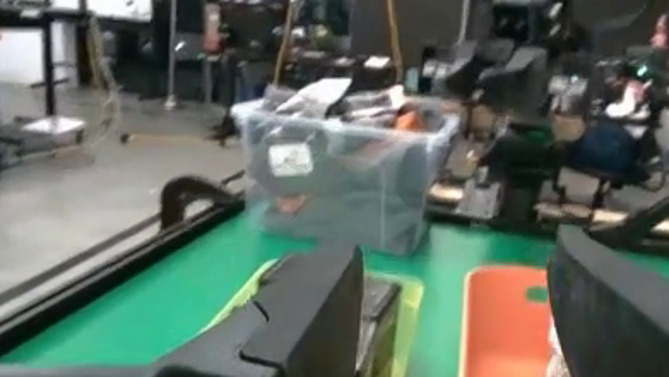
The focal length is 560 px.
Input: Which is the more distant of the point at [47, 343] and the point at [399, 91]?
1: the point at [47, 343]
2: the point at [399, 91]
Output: 2
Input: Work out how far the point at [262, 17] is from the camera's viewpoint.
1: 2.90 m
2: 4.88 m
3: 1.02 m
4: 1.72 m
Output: 2
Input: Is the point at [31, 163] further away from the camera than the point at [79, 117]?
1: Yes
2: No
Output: 2
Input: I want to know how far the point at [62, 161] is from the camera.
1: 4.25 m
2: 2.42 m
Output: 1
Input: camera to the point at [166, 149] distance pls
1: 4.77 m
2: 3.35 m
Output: 1
